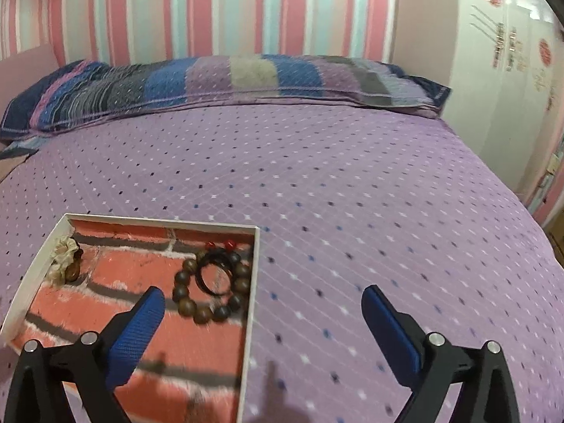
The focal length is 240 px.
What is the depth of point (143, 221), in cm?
30.7
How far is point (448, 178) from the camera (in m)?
0.470
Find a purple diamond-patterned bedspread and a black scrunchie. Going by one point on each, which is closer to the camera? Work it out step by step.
Purple diamond-patterned bedspread: pixel (357, 199), depth ≈ 39.4 cm
Black scrunchie: pixel (216, 257), depth ≈ 28.6 cm
Depths: 28.6 < 39.4
Answer: black scrunchie
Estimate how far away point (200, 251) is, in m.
0.288
